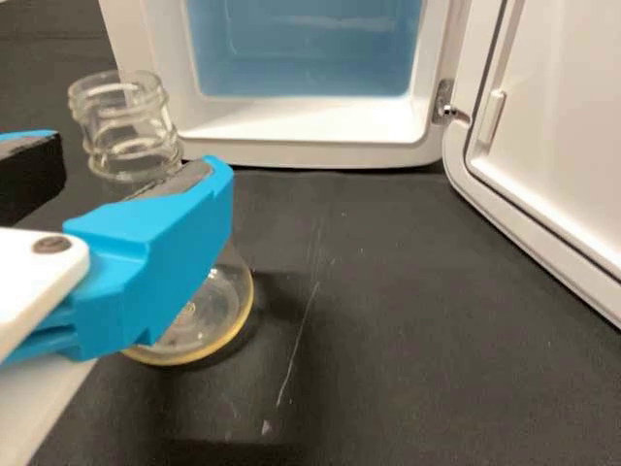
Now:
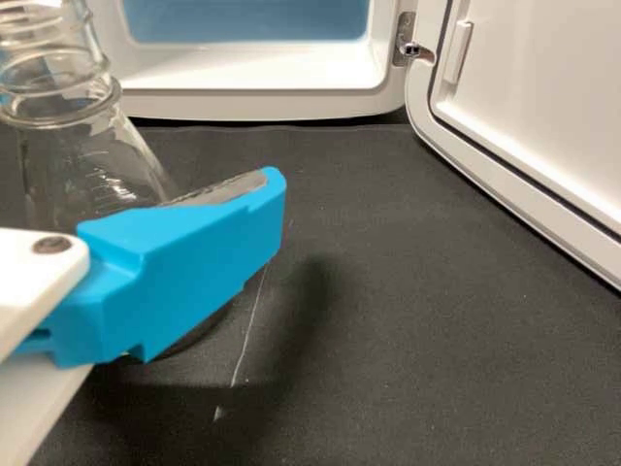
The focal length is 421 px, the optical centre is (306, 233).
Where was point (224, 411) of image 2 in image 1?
[271, 426]
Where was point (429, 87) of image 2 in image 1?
[465, 146]
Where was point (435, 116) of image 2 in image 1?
[470, 172]
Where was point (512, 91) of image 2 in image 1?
[541, 155]
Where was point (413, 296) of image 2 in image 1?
[443, 336]
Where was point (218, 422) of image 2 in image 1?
[265, 436]
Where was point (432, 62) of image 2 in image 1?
[468, 124]
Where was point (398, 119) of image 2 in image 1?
[436, 170]
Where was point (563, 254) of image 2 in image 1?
[589, 307]
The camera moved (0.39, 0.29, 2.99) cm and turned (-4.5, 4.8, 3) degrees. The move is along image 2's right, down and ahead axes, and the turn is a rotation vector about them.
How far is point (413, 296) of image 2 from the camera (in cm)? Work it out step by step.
Match in image 1: (443, 336)
Lens distortion: small
Corrected for the turn = (443, 336) rotated by (4.5, -4.8, -3) degrees = (407, 293)
Disparity in x = 407 - 413 = -6 px, too small to triangulate
Depth ≈ 21.3 cm
